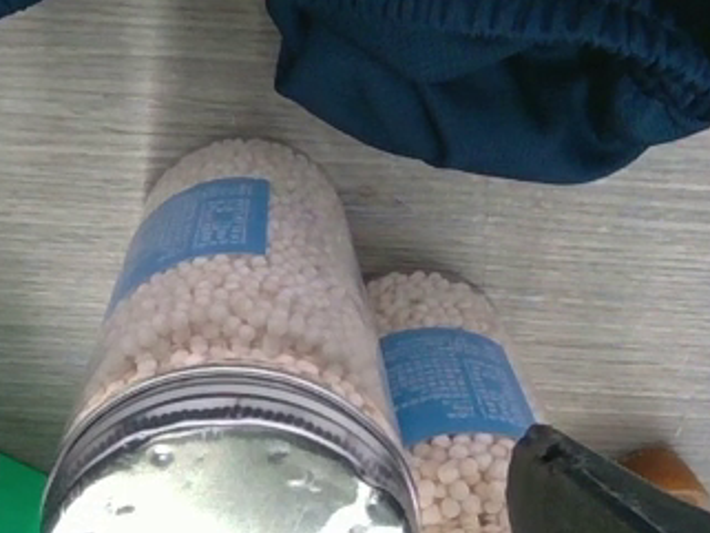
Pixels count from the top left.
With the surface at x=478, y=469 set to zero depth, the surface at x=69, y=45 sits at 2.5 in.
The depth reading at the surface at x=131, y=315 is 6.5 in.
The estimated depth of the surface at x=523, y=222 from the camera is 11.0 in.
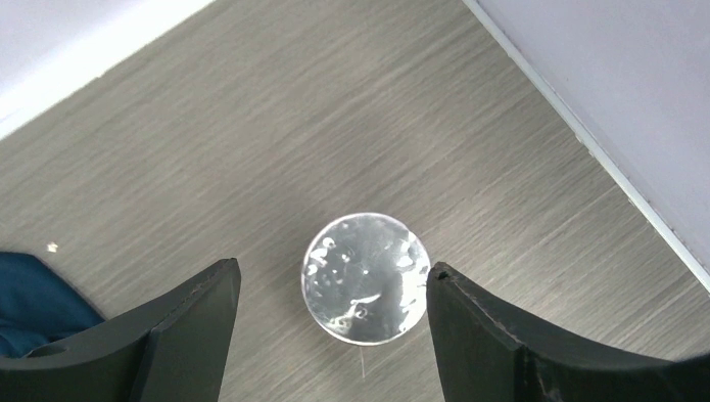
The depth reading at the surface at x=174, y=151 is 14.0 in.
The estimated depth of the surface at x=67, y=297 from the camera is 12.6 in.
